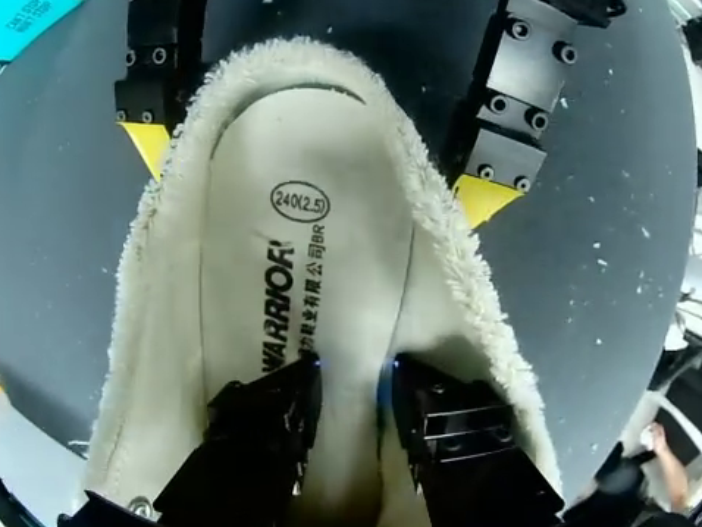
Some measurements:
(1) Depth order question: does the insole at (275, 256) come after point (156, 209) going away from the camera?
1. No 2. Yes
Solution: 2. Yes
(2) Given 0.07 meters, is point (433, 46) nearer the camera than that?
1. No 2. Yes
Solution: 1. No
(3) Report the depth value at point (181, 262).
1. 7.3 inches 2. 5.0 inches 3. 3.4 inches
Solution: 3. 3.4 inches
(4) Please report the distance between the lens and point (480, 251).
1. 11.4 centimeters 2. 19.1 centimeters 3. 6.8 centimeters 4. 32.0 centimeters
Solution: 1. 11.4 centimeters
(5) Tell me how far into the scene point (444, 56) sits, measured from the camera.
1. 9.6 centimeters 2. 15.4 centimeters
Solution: 1. 9.6 centimeters
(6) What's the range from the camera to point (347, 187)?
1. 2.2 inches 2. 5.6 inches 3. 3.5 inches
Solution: 3. 3.5 inches
